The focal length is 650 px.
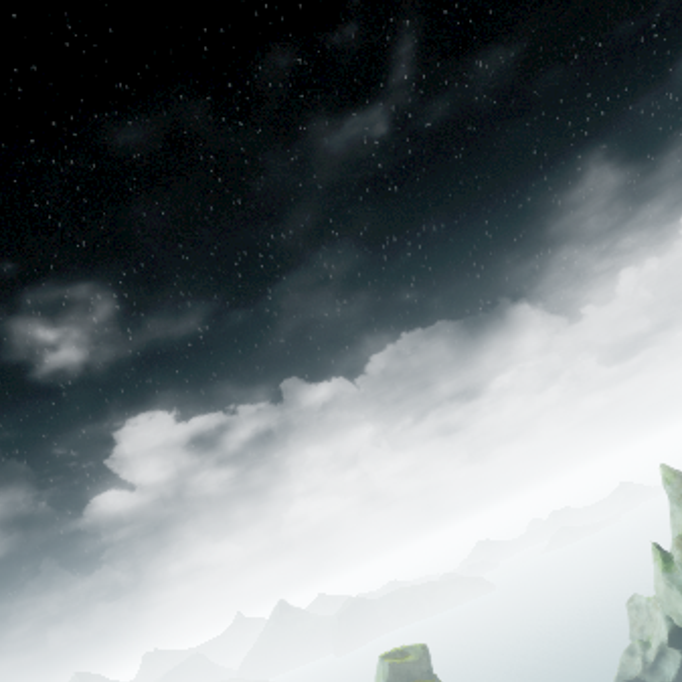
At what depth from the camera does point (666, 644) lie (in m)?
70.0

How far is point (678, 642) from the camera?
6979 centimetres

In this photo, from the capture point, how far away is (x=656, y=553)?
71094mm

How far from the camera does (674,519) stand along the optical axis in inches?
2628

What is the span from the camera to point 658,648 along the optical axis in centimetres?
7330
